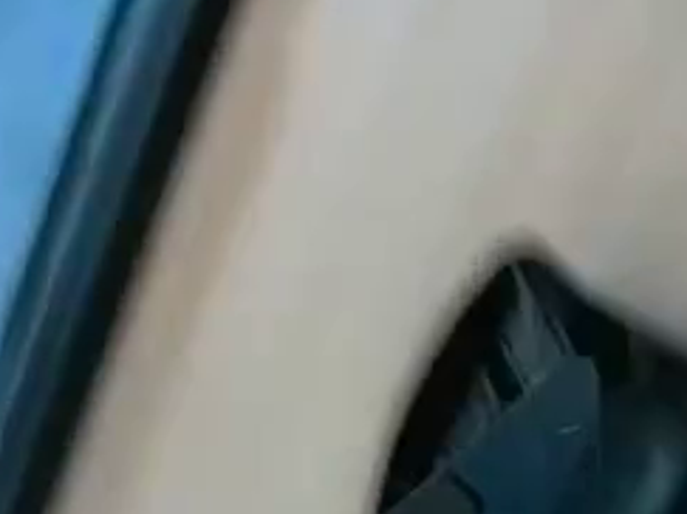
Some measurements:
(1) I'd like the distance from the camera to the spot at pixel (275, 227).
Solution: ~27.3 cm
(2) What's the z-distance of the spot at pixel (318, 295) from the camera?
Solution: ~26.0 cm
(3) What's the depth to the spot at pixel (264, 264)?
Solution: ~27.5 cm
